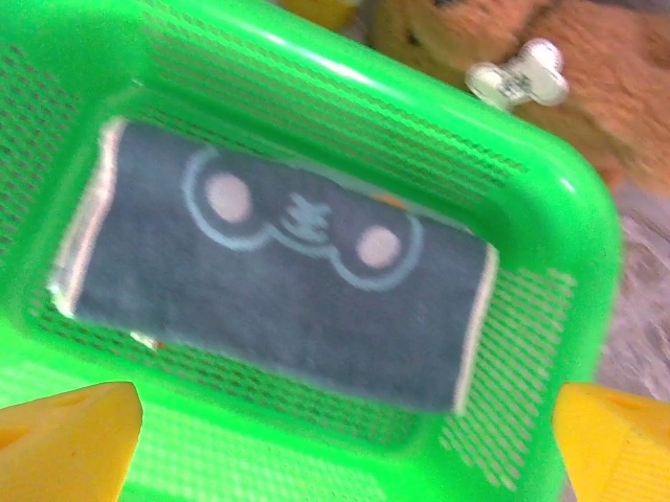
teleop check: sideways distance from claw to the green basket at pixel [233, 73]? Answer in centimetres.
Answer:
left 6.8 cm
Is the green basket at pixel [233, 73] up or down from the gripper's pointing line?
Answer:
up
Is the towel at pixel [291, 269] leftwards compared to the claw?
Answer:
yep
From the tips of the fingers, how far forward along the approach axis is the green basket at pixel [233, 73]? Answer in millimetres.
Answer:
about 201 mm
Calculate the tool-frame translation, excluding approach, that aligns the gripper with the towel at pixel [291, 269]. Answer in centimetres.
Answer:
left 3.4 cm, down 5.0 cm
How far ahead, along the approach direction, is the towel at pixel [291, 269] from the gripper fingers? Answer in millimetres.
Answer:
about 160 mm
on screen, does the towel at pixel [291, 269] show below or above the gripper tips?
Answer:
above
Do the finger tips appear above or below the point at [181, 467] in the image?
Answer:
above
